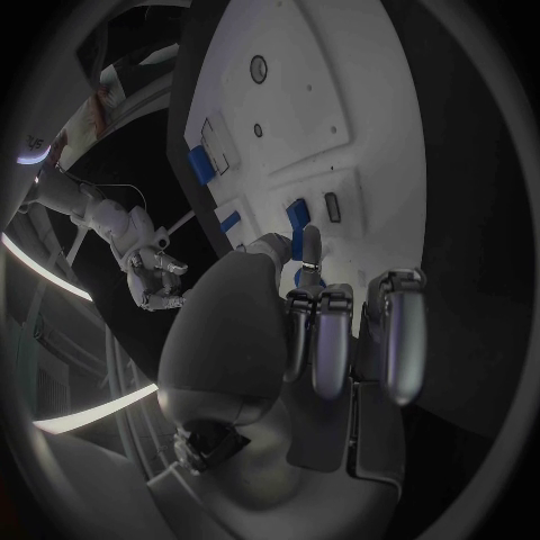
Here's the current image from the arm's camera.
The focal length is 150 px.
**So how far away from us is pixel 241,137 in this picture? Use cm. Tell me briefly.**
16.7 cm or so.

**Say which is nearer to the lens: pixel 387,218 or pixel 258,230. Tell me briefly.**
Pixel 387,218, I think.

**the camera and pixel 338,144 less than 20 cm apart? (yes/no)**
yes

**dist pixel 241,137 to pixel 331,241? Use cm. Tell me briefly.**
My estimate is 15.6 cm.

**At what distance from the camera does pixel 331,241 appear? Use cm. Tell me briefly.**
Approximately 16.3 cm.

**Depth estimate for pixel 369,132, please. Use cm. Tell me briefly.**
Close to 7.7 cm.

